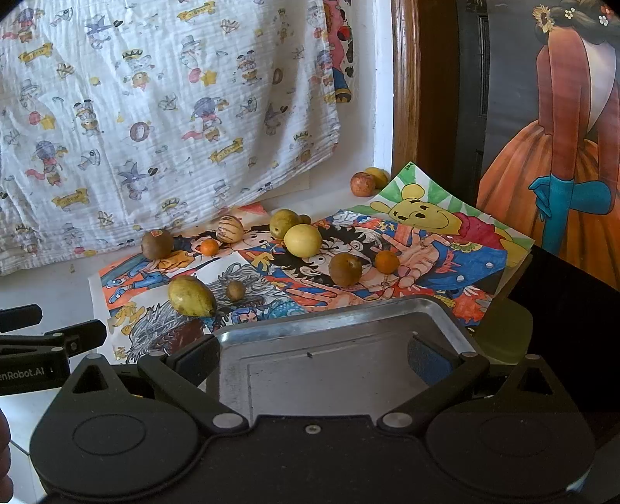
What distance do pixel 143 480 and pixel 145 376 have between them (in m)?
0.044

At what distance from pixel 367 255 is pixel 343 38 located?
53.4 cm

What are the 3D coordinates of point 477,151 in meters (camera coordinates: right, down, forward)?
(0.486, -0.343, 0.707)

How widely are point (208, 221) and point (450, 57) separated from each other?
767mm

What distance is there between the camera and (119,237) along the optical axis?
1.497 feet

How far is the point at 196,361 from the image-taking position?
103mm

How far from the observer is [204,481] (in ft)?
0.123

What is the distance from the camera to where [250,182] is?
0.576m

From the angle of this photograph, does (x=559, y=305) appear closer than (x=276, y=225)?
No

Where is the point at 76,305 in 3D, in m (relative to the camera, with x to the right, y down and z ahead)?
(-0.433, 0.070, 0.397)

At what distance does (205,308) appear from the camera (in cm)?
35.1

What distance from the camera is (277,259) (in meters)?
0.484

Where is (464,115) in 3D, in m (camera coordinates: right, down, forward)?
(0.446, -0.449, 0.688)

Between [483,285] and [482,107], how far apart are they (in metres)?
0.595

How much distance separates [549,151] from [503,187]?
0.190m

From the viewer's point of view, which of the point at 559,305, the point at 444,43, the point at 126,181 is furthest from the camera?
the point at 559,305

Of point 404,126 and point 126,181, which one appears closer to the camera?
point 126,181

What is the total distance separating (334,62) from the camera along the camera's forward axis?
1.837ft

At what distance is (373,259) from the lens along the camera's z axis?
1.566 ft

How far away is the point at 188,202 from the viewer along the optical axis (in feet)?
1.653

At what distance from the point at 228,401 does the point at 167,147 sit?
417 mm

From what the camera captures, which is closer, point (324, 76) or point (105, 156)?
point (105, 156)

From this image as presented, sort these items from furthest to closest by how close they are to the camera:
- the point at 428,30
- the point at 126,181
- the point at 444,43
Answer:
the point at 444,43, the point at 428,30, the point at 126,181
